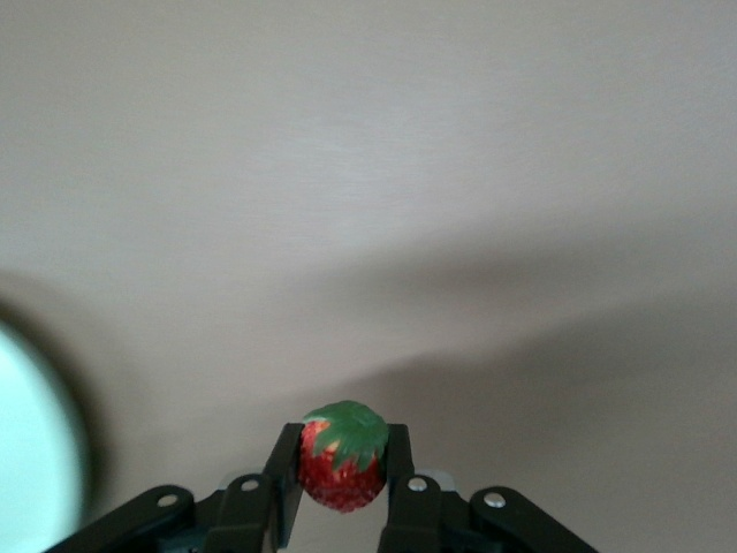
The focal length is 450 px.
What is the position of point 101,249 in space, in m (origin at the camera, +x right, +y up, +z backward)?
(-0.144, 0.017, -0.236)

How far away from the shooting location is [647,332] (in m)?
0.209

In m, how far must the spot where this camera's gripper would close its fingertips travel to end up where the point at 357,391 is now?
0.066

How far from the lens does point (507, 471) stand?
0.226 meters

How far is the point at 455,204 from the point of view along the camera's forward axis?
0.212 metres

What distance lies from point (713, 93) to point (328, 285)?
192 mm

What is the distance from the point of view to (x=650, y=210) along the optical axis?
0.202 m

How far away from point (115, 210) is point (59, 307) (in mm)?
65

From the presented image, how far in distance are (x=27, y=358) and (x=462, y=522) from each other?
234 millimetres

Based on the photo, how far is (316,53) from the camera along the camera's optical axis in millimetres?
210

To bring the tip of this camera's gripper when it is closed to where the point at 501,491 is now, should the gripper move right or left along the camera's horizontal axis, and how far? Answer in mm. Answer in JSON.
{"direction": "right", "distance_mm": 43}

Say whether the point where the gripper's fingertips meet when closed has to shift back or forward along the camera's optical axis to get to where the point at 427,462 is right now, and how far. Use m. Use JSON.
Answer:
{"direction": "forward", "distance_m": 0.067}

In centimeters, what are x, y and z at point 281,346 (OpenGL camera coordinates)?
(-4.7, -3.4, -23.2)

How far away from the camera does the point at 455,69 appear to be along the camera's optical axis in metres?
0.203

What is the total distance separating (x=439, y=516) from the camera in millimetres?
104

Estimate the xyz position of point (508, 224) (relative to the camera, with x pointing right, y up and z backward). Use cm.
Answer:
(6.4, 2.7, -21.0)

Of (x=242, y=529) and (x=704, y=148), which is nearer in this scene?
(x=242, y=529)

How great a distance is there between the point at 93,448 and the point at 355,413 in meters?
0.193

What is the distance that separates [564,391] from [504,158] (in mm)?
116

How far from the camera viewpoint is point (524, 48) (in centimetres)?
19.9

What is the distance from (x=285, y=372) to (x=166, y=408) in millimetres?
72

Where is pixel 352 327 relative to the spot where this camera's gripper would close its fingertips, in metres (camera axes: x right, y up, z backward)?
(0.001, 0.039, -0.062)

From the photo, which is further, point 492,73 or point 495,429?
point 495,429

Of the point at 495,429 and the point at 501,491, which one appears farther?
the point at 495,429

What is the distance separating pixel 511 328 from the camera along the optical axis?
0.217 meters
